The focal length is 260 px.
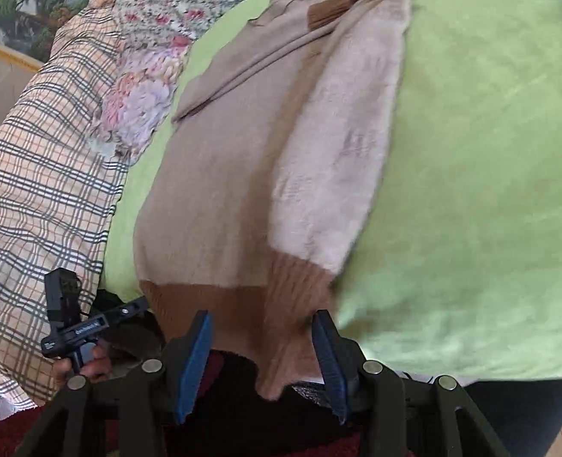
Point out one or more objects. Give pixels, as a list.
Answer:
- brown cuff (330, 10)
- plaid cover (28, 206)

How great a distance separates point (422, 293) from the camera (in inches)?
4.15

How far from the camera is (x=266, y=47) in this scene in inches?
12.66

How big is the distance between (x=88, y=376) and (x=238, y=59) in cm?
49.4

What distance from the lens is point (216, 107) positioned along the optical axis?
1.211 feet

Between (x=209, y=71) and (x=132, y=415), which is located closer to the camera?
(x=132, y=415)

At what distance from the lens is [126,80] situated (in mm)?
623

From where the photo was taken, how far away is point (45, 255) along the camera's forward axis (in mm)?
411

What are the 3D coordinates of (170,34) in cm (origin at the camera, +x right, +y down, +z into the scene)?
(-33.2, -63.1, 61.6)

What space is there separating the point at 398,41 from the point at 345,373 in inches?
8.59

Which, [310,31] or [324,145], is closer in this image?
[324,145]

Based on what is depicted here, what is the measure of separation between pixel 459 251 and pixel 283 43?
338 mm

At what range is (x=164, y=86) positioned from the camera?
0.66m

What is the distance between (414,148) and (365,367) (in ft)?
0.38

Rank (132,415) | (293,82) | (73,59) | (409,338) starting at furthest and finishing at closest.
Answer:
(73,59)
(293,82)
(409,338)
(132,415)

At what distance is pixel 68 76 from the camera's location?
0.51 m

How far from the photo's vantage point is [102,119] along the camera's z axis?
2.032ft

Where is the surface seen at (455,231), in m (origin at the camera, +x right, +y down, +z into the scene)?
(0.082, 0.000, 0.104)
